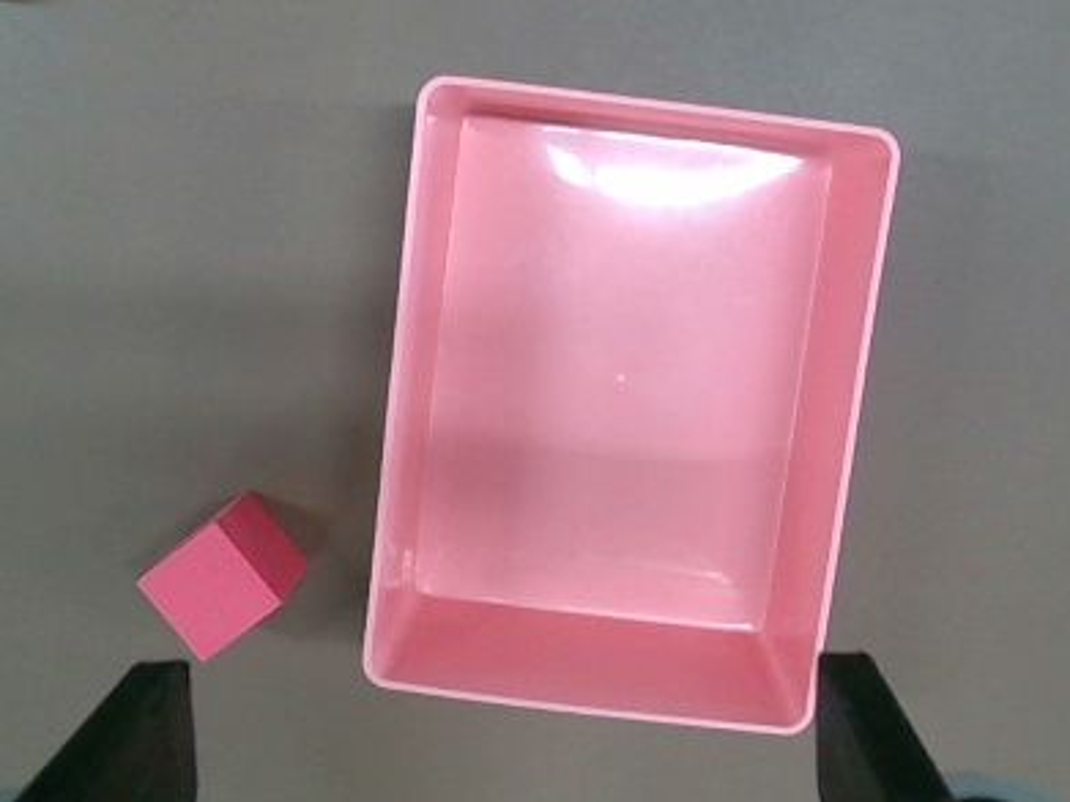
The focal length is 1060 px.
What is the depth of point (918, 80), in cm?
61.4
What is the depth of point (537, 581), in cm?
65.2
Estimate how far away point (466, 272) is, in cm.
63.0
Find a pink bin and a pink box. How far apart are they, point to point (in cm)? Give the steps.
Pink bin: pixel (638, 286), depth ~ 62.9 cm
Pink box: pixel (231, 573), depth ~ 59.3 cm
Difference in the image plane ~ 28.2 cm
Depth difference = 62.9 - 59.3 = 3.6 cm
Total distance = sqrt(difference in the image plane**2 + depth difference**2) = sqrt(28.2**2 + 3.6**2) = 28.4 cm
